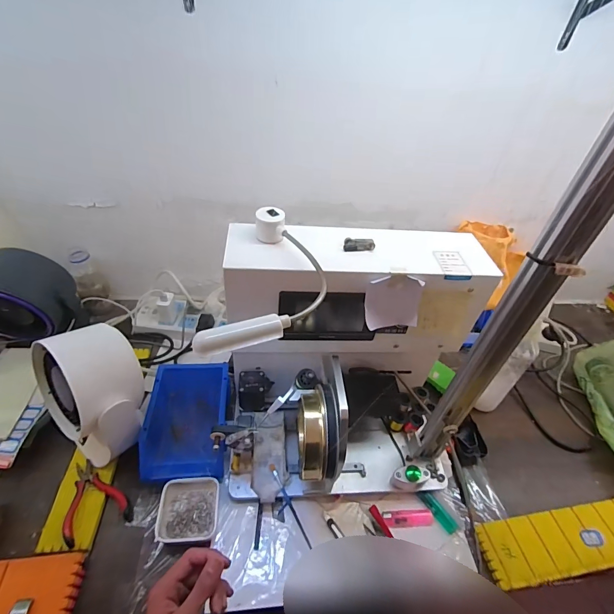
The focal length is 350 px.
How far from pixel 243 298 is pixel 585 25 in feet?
2.25

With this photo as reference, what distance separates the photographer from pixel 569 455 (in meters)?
0.63

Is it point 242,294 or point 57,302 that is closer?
point 242,294

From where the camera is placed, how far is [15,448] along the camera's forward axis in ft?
1.86

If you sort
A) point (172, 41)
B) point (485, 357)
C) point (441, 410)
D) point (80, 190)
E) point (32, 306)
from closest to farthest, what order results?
1. point (485, 357)
2. point (441, 410)
3. point (172, 41)
4. point (32, 306)
5. point (80, 190)

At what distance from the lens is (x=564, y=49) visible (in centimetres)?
58.7

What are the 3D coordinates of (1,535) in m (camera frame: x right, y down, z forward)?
(-0.431, 0.323, 0.499)

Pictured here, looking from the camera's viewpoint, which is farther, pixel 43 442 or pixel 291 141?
pixel 291 141

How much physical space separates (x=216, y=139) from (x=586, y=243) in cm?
62.6

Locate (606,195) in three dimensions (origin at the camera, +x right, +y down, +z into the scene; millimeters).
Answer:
(246, -91, 291)

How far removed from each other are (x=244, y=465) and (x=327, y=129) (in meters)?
0.61

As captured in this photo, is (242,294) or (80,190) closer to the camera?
(242,294)

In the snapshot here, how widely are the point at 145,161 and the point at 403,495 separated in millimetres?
775

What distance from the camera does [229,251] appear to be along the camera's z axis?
434 mm

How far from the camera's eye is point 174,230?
0.78 m

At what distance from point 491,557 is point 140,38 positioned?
37.87 inches

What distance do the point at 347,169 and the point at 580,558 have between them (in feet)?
2.42

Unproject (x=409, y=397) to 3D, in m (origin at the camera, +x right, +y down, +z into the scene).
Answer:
(0.189, 0.166, 0.650)

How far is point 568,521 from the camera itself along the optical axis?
542mm

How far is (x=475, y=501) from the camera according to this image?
57.6 centimetres

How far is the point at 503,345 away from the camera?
40.9cm

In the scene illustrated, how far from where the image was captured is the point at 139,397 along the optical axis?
21.60 inches

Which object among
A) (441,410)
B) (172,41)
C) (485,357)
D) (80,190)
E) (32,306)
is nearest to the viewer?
(485,357)
